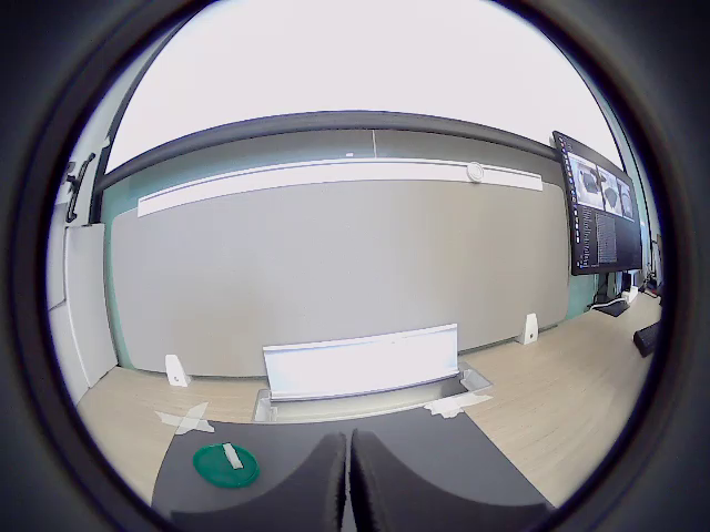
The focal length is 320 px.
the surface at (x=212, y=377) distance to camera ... 47.5 centimetres
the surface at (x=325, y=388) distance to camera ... 46.3 centimetres
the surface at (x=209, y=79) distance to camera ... 39.6 centimetres
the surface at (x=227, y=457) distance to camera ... 24.7 centimetres
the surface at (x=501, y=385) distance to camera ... 39.7 centimetres
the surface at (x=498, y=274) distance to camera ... 50.8 centimetres
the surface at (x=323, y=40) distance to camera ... 42.2 centimetres
